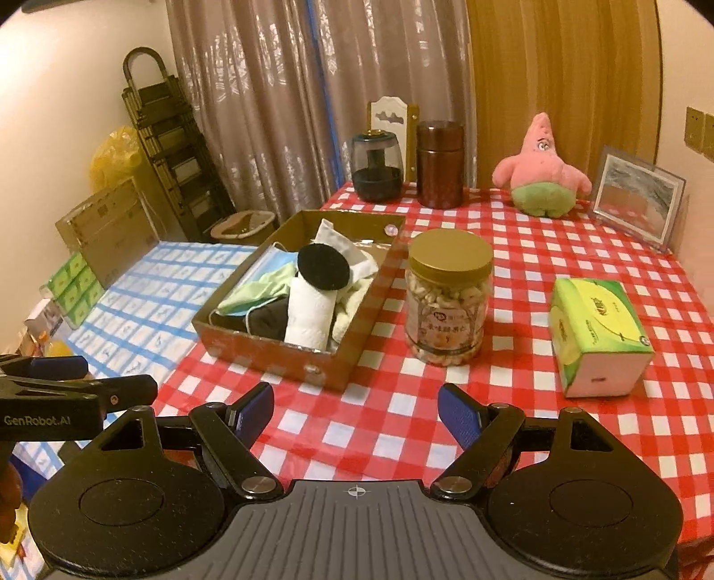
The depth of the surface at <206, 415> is 3.3 in.
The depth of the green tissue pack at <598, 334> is 10.5 in.
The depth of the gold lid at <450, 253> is 13.0 in.
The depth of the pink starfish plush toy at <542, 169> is 22.4 in.
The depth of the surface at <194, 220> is 80.5 in.
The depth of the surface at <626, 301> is 11.7 in.
